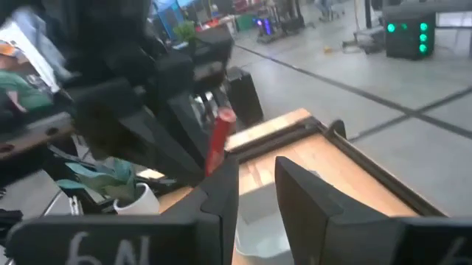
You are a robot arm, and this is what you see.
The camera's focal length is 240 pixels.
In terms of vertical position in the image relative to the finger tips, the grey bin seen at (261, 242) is further down.
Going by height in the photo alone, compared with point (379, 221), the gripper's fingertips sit higher.
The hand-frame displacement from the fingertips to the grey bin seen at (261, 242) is 43 millimetres right, 320 millimetres down and 272 millimetres forward.
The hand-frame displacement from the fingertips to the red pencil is 14 millimetres left, 24 millimetres up and 0 millimetres back.
